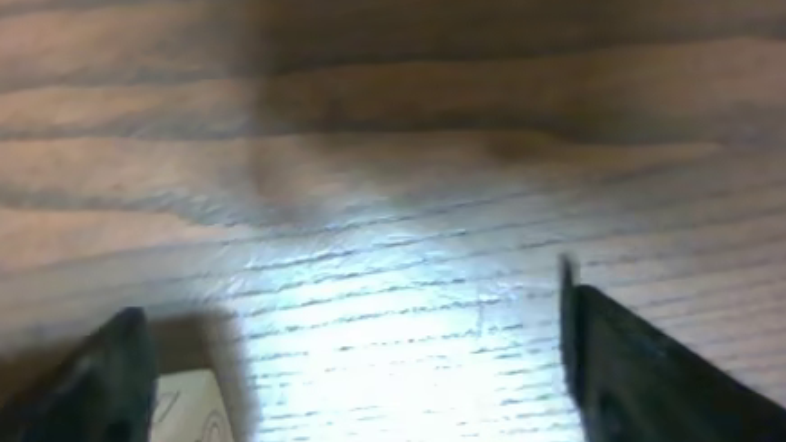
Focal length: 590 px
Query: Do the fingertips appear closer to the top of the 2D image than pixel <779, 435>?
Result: yes
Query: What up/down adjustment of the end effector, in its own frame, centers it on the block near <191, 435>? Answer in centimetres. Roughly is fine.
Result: down by 4
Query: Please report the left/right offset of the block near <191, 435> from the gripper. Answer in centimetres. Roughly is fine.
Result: left by 3
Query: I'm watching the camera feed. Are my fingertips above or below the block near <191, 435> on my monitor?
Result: above
